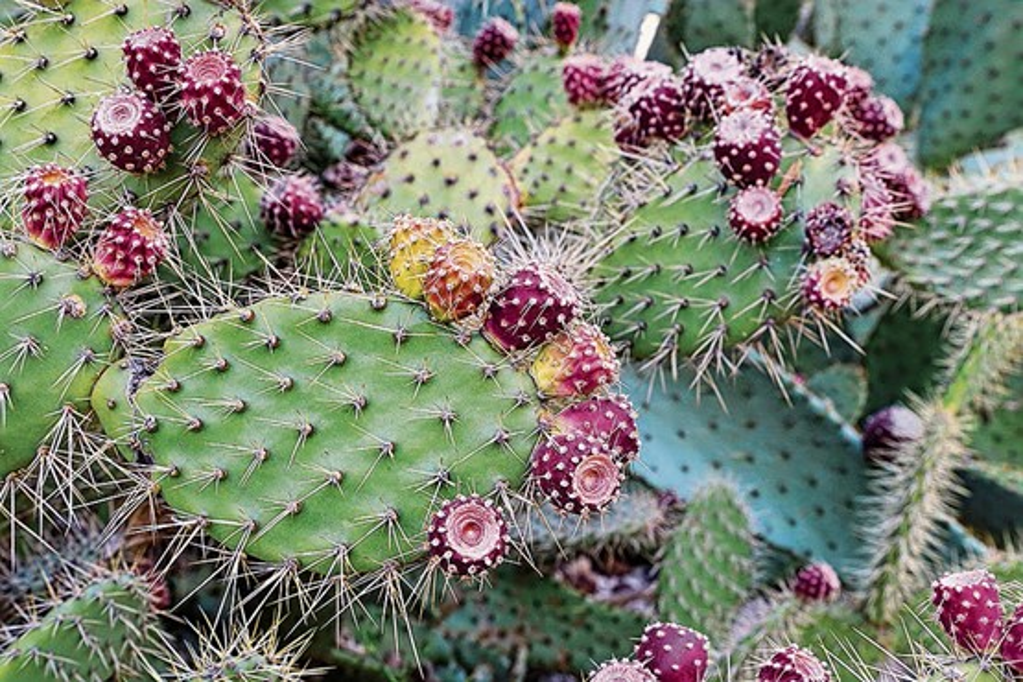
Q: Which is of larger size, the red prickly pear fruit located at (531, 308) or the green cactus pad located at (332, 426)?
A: The green cactus pad.
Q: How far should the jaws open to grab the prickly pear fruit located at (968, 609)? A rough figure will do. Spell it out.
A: Five centimetres.
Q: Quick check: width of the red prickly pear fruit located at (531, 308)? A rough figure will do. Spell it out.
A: Four centimetres.
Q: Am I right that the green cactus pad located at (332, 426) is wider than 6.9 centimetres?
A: Yes.
